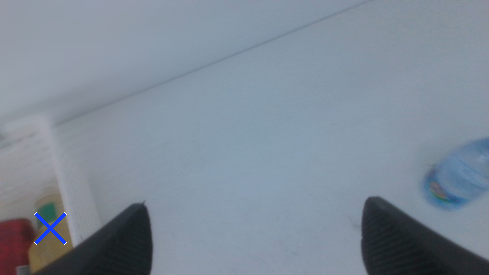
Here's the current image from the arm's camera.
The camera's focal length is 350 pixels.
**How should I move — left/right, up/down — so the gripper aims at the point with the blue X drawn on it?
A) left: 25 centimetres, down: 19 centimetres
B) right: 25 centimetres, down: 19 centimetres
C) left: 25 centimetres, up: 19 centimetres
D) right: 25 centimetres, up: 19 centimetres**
A)

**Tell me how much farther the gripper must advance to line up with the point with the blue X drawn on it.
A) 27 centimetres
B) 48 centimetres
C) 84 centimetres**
A)

